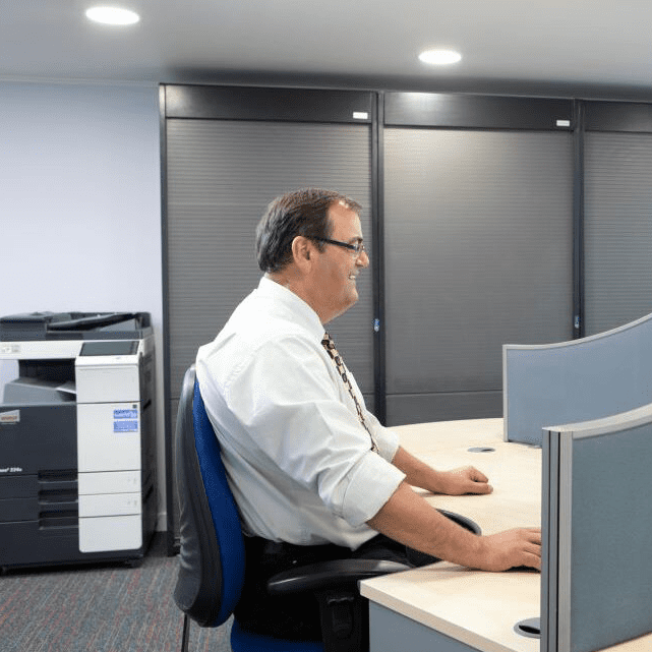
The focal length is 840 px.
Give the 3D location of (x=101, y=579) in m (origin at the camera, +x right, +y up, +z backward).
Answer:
(-0.92, -1.04, -3.45)

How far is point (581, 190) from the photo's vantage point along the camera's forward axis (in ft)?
13.2

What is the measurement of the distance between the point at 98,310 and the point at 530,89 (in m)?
2.40

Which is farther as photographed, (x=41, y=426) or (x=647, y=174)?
(x=647, y=174)

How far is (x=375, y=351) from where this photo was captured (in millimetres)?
3881

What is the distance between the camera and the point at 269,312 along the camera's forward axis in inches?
60.6

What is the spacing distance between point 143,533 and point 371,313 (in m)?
1.40

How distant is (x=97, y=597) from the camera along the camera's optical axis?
3.22 meters

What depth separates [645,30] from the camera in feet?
10.8

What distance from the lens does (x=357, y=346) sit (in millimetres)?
3877

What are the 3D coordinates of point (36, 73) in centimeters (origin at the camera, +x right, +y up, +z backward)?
(-134, 117, -390)

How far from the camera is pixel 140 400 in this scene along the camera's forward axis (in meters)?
3.54

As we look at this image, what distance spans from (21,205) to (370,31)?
1.92 m

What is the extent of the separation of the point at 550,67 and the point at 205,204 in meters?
1.67

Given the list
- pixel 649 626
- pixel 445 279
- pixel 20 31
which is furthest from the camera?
pixel 445 279

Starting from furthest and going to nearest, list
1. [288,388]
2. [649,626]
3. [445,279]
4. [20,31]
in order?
[445,279], [20,31], [288,388], [649,626]

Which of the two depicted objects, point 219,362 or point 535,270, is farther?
point 535,270

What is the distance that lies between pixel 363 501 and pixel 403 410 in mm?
2634

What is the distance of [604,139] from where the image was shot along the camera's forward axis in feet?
13.3

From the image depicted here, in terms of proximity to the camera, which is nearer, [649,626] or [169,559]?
[649,626]

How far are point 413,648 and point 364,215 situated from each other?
283cm

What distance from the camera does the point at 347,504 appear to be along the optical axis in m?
1.30

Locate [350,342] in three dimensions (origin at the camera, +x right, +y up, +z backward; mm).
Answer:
(112, -75, -3865)
